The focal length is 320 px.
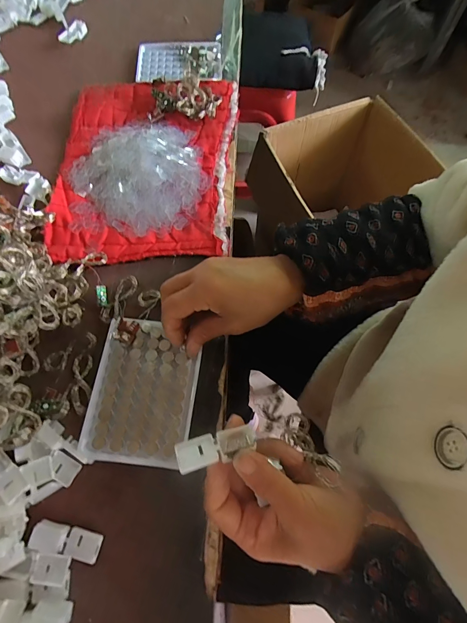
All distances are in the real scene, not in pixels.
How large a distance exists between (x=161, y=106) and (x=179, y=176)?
0.409ft

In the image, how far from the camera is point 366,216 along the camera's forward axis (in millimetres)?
306

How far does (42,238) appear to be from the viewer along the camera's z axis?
14.48 inches

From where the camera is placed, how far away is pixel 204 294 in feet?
0.868

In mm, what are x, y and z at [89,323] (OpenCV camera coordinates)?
(-154, 13, 340)

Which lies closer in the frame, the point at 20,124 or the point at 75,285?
the point at 75,285

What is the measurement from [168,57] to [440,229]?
1.612 feet

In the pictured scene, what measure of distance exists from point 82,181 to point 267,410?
791 mm

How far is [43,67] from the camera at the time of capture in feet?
1.665

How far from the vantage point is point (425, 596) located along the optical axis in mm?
206

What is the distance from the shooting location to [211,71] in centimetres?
49.4

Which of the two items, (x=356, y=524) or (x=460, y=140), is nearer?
(x=356, y=524)

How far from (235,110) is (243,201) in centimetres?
80.1

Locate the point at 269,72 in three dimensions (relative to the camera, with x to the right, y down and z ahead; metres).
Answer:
(0.095, -0.630, 0.844)

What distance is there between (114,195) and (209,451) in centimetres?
32.1

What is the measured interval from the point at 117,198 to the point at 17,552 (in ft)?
1.161

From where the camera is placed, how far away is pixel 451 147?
4.682 ft

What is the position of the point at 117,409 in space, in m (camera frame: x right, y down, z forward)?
(-0.106, 0.090, 0.295)

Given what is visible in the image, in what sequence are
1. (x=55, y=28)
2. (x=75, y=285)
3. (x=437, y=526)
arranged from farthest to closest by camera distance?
(x=55, y=28) → (x=75, y=285) → (x=437, y=526)

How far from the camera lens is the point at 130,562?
0.264 metres

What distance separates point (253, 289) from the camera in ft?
0.879

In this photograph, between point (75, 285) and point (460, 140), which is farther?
point (460, 140)

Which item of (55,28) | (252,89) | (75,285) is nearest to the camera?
(75,285)
